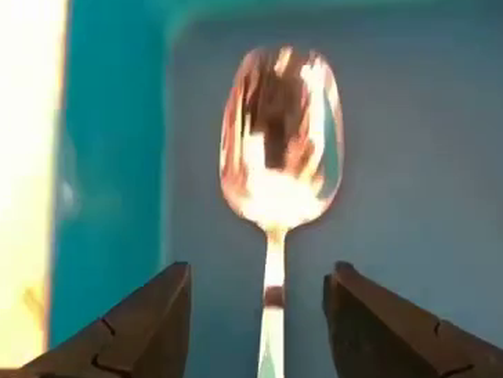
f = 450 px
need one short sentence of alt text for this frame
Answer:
A shiny spoon lies on a dark blue-grey surface between two dark gripper fingers.
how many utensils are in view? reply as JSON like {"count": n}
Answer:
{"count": 1}
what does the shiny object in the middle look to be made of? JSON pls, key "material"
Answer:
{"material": "metal"}
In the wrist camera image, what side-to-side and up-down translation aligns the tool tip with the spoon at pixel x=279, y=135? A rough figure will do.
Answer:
Right: 10 mm; up: 27 mm.
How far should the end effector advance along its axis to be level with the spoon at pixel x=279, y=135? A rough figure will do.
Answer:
47 mm.
